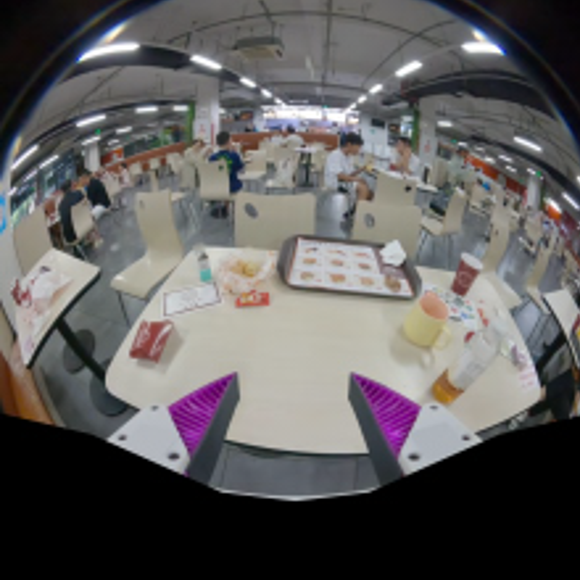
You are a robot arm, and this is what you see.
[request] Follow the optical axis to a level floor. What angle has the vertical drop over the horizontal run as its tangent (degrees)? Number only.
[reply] 40
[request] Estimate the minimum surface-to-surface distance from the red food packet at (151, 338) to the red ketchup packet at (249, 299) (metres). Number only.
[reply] 0.166
